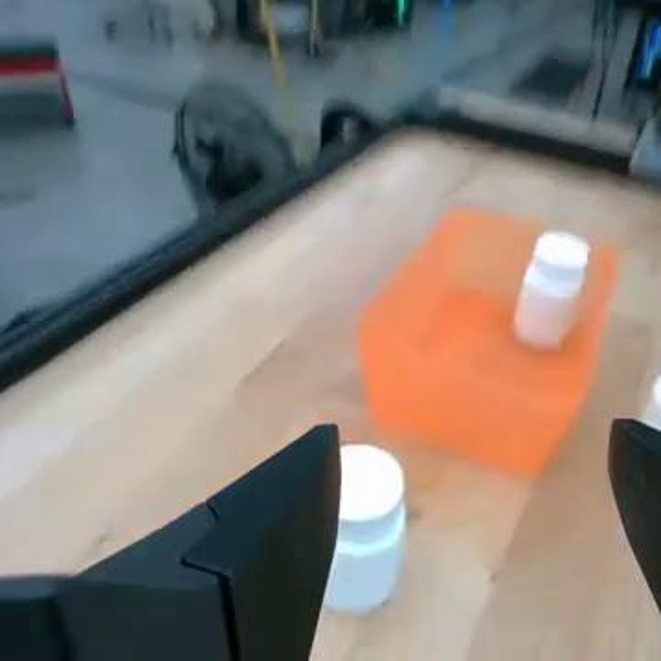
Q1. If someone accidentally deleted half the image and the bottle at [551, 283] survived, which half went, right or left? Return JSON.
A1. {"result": "left"}

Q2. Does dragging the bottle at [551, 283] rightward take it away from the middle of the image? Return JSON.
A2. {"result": "yes"}

